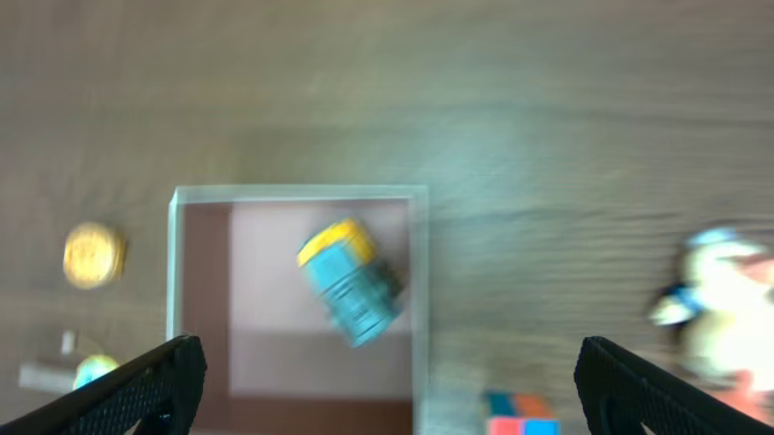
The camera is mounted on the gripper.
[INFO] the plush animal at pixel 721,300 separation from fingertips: 33.3 cm
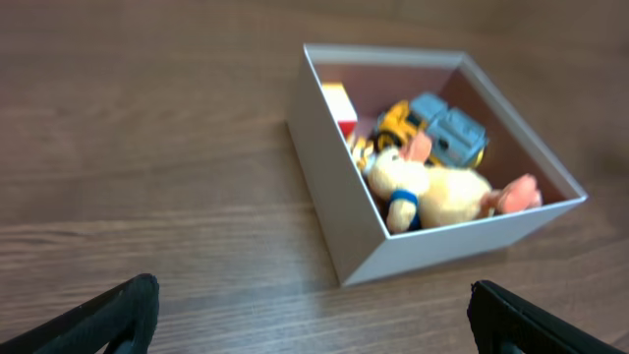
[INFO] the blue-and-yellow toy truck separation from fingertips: 25.6 cm
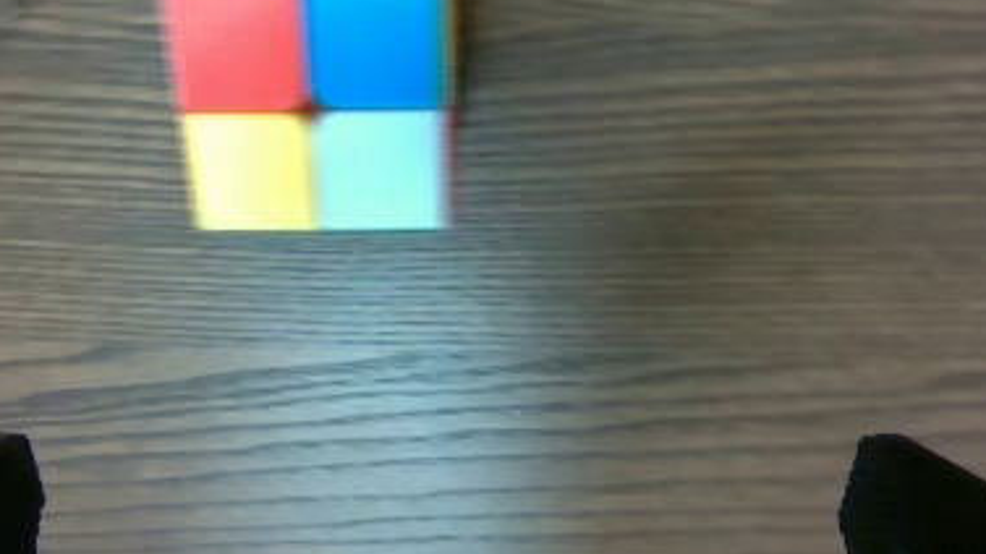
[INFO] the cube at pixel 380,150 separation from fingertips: 7.5 cm
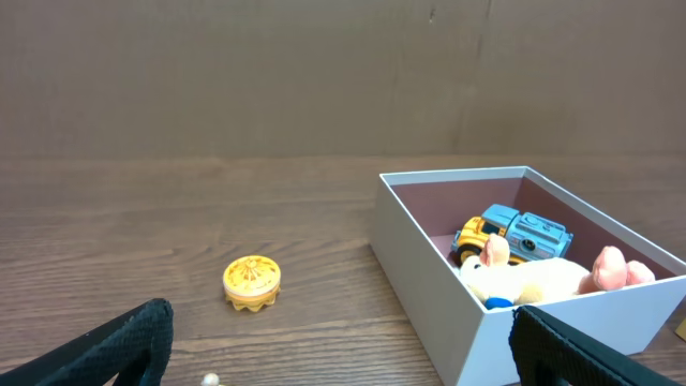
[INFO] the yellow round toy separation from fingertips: 24.0 cm
